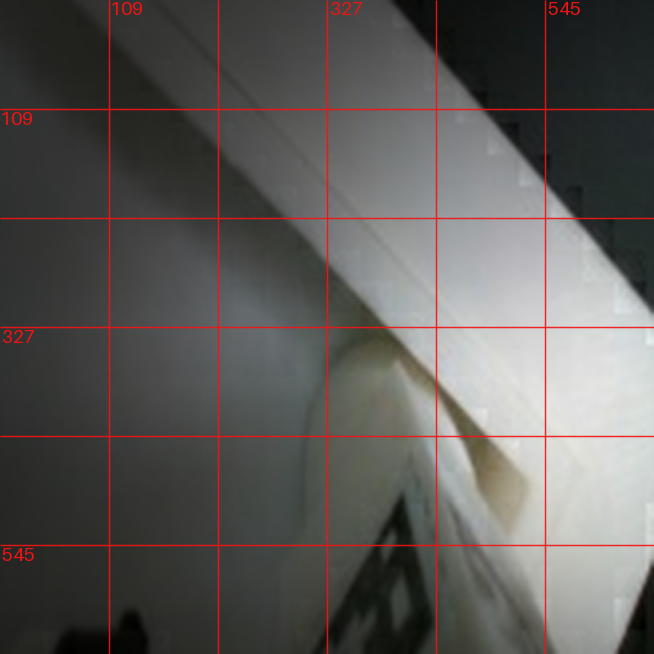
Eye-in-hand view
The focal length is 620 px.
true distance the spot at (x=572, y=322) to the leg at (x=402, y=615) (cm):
5.4
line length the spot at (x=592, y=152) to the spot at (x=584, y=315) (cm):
3.6
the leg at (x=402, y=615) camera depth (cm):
7.4
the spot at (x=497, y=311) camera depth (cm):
10.9
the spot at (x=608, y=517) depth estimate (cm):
11.5
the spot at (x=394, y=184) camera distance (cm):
10.5
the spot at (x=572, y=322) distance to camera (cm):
11.0
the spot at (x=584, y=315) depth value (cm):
11.0
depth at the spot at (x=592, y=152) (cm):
13.7
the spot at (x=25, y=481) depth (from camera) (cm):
13.4
